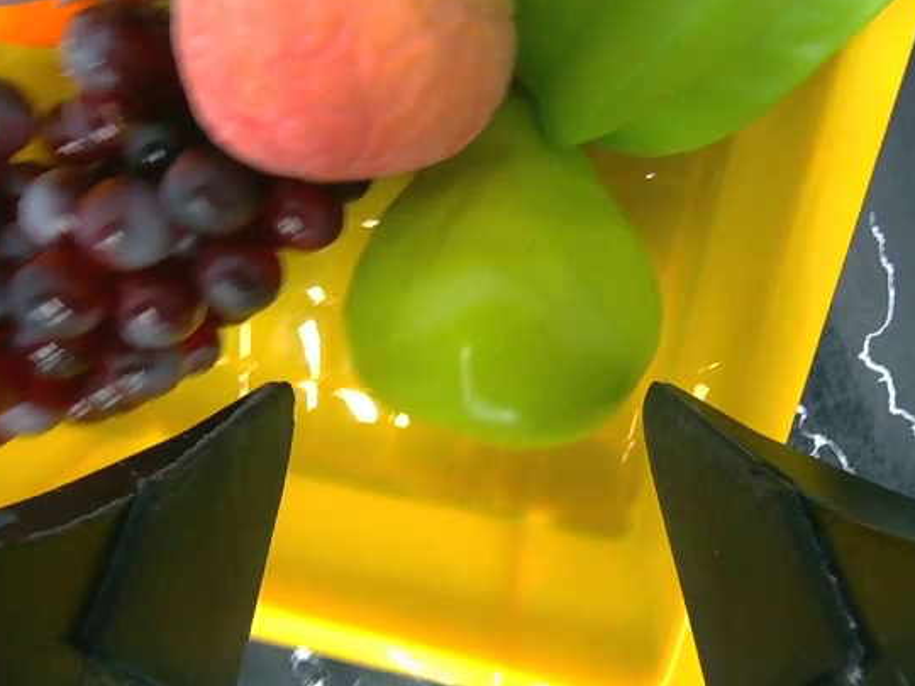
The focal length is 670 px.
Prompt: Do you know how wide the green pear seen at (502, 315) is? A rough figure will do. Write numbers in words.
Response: Seven centimetres

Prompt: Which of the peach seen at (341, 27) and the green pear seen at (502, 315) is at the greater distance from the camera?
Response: The green pear

